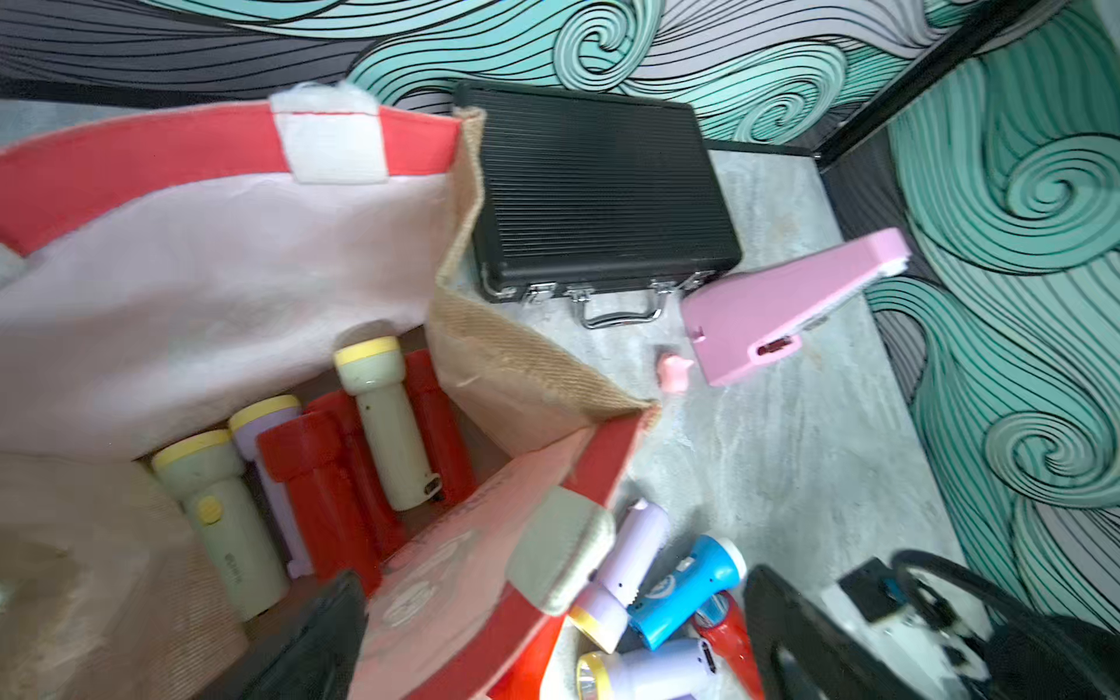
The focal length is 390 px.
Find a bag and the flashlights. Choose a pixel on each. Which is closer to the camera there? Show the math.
Bag: pixel (181, 151), depth: about 14.4 cm
Flashlights: pixel (388, 423), depth: about 29.2 cm
Compare the depths: 14.4 < 29.2
Answer: bag
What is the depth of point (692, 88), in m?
0.52
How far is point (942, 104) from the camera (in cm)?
54.5
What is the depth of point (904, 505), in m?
0.52
